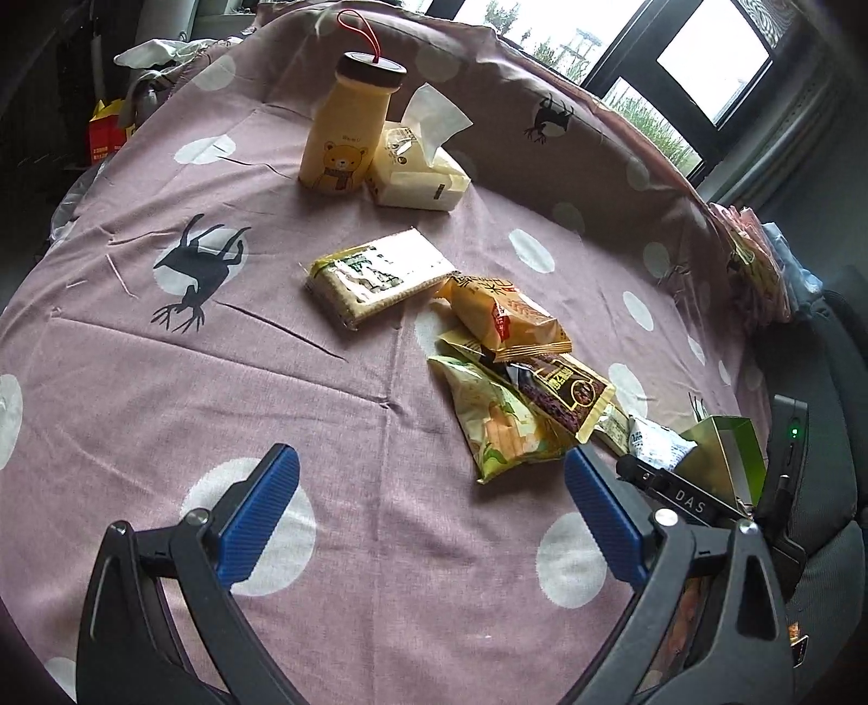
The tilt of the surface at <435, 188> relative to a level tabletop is 84°.
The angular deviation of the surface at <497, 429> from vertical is 45°.
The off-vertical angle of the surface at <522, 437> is 84°.
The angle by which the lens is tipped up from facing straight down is 40°.
